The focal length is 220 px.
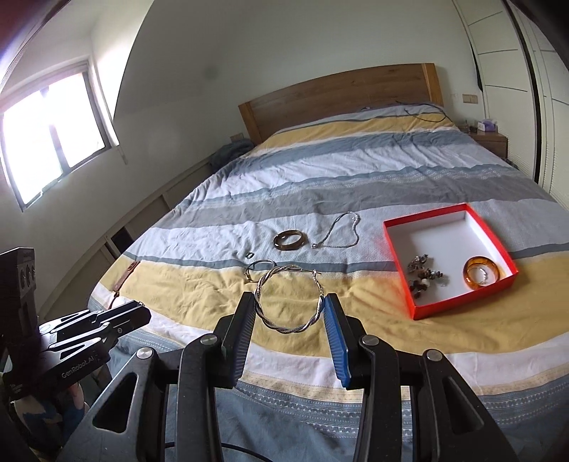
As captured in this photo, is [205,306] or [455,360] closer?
[455,360]

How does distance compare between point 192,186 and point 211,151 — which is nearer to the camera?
point 192,186

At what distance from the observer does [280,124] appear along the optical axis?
1827mm

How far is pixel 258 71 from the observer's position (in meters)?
1.572

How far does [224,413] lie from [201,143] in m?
2.294

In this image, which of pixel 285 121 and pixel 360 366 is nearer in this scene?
pixel 360 366

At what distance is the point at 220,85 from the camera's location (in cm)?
173.4

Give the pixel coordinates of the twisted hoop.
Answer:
(290,302)

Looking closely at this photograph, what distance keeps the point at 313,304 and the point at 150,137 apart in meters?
1.872

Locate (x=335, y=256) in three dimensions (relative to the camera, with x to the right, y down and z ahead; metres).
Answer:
(0.091, 0.029, 0.431)

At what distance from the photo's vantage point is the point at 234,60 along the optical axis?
1.537m

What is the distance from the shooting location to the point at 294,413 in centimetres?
21.2

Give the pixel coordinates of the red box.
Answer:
[402,269]

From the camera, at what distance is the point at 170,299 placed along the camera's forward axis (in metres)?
0.476

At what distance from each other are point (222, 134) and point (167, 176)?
0.823 m

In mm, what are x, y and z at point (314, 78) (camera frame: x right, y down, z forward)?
(217, -1413, 1494)

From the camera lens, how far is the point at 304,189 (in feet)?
2.341

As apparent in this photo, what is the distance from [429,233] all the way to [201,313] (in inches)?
19.22

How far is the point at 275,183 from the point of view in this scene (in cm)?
88.6
